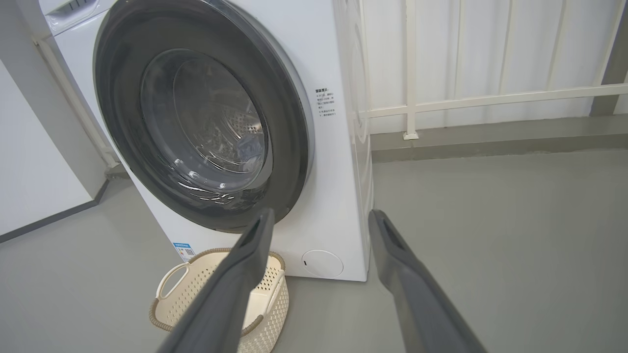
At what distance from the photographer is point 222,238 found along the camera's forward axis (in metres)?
0.630

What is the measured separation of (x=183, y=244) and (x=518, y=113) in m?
1.451

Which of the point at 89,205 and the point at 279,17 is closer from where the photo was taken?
the point at 279,17

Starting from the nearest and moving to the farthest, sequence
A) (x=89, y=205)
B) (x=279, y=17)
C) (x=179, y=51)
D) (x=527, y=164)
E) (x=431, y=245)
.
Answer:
1. (x=279, y=17)
2. (x=179, y=51)
3. (x=431, y=245)
4. (x=527, y=164)
5. (x=89, y=205)

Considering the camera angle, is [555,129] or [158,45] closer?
[158,45]

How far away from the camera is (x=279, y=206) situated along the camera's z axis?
45.9 centimetres

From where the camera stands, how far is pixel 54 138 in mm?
1178

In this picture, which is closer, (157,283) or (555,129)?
(157,283)

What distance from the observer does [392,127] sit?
1.172 metres

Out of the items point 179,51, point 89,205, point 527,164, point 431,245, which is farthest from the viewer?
point 89,205

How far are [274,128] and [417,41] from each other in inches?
36.04

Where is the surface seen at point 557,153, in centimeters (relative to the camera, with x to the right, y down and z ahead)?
(102.3, -9.4, 97.6)

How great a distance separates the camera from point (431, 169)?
104.9 centimetres

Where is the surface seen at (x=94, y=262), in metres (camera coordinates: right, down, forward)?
(-0.834, 0.330, 0.886)

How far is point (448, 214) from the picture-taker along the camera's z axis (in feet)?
2.529

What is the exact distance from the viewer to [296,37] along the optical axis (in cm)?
35.7

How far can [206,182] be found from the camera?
22.34 inches

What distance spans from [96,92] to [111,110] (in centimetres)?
4.6

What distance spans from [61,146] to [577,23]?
239.4 cm

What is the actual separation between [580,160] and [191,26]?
134.7cm

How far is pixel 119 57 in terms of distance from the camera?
418mm

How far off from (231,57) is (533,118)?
4.369ft

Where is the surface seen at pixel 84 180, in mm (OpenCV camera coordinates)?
(-1253, 28, 1272)
